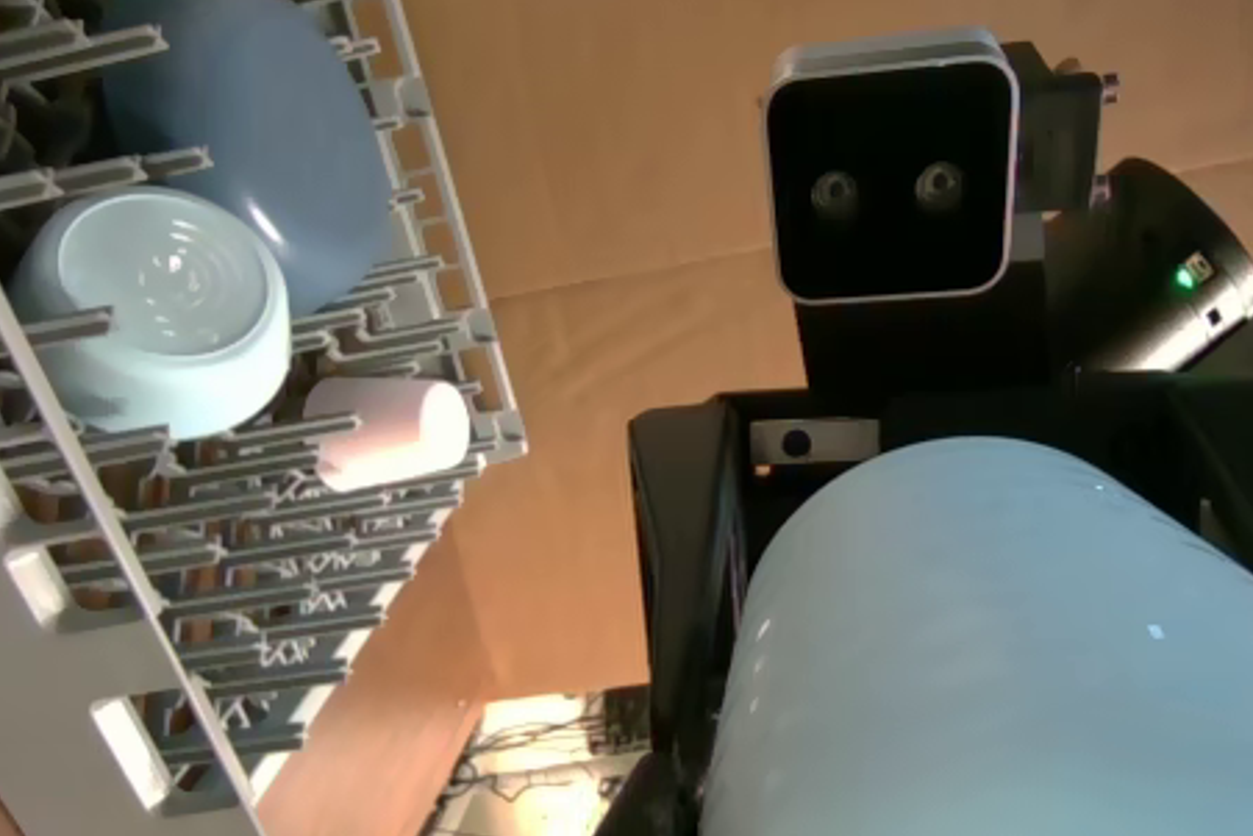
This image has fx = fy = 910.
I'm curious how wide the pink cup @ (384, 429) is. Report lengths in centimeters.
Roughly 8.9 centimeters.
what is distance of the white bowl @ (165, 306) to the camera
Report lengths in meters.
Roughly 0.388 meters.
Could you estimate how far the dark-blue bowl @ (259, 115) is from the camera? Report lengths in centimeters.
Roughly 46.8 centimeters.
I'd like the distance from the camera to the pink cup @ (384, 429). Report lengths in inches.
Roughly 22.0 inches.
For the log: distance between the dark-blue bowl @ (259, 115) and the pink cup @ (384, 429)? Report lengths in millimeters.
Roughly 186 millimeters.
